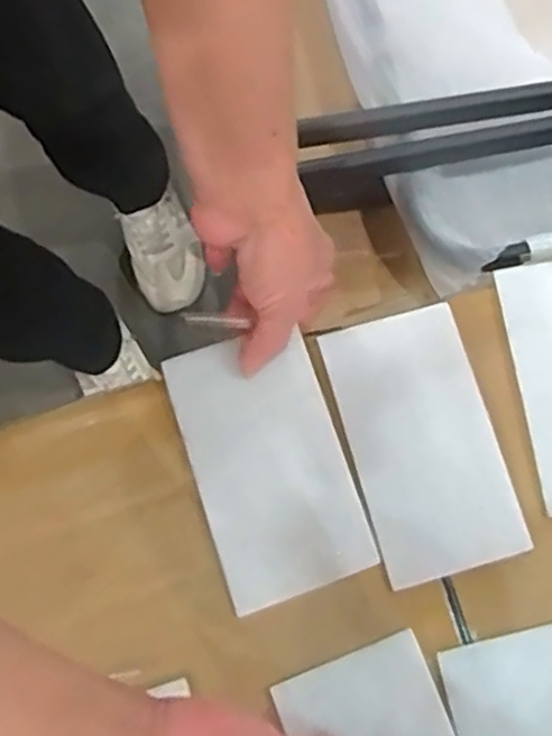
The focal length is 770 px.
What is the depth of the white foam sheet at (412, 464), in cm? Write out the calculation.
Edge pixels: (387, 317), (463, 571)
True size ≈ 14.5 cm
Size in the image = sqrt((463 - 387)^2 + (571 - 317)^2) = 265 px
Depth = focal length * true size / size in the image = 770 * 14.5 / 265 = 42.1 cm
